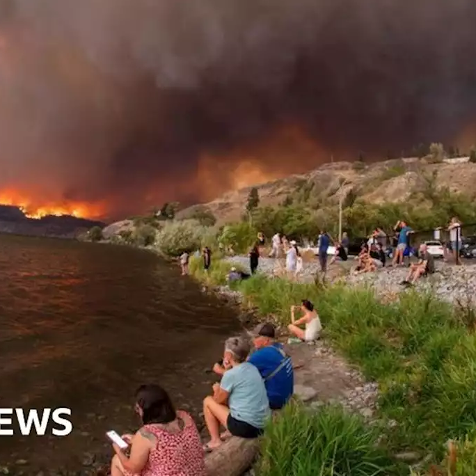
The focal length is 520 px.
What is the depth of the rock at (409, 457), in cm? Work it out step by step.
Edge pixels: (394, 457), (421, 457)
Real size ≈ 30.1 cm
Size in the image = 421 - 394 = 27 px
Depth = focal length × real size / size in the image = 520 × 30.1 / 27 = 579.7 cm
